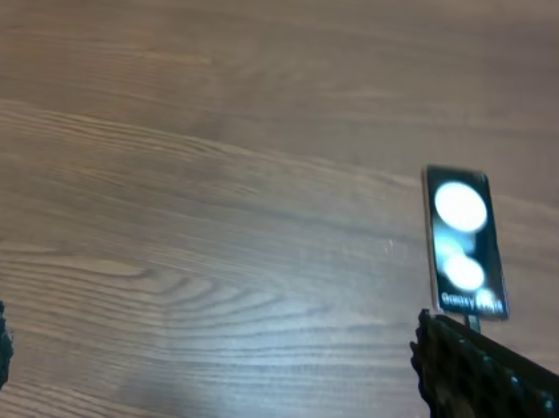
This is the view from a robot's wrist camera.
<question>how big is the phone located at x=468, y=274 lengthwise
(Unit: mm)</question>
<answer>160</answer>
